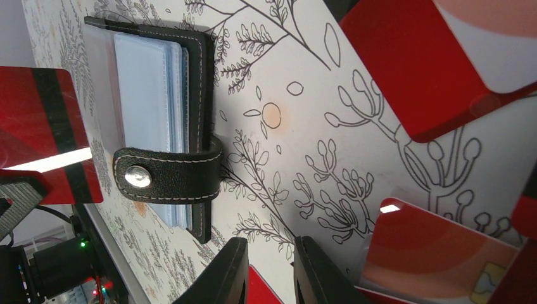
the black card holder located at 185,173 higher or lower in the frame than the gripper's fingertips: higher
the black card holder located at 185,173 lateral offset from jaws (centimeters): left: 3.3
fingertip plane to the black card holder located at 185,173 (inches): 0.5
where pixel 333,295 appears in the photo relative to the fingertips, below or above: below
